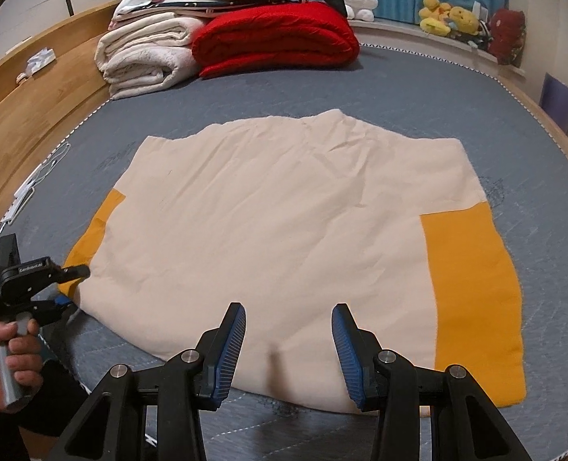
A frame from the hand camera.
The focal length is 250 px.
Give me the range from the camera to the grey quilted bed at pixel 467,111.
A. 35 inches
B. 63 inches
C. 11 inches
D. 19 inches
D. 19 inches
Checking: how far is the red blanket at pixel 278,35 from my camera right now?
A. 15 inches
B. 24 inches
B. 24 inches
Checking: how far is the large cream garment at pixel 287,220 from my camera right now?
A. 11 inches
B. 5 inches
A. 11 inches
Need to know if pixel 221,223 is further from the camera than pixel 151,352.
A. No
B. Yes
B. Yes
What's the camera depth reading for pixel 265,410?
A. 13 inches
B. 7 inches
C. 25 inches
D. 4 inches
B. 7 inches
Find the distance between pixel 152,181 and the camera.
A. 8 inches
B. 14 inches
B. 14 inches
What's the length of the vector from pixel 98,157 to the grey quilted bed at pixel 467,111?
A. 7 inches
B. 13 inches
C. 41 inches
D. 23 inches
C. 41 inches
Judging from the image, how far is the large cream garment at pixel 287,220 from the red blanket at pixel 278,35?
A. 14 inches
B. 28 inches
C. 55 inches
B. 28 inches
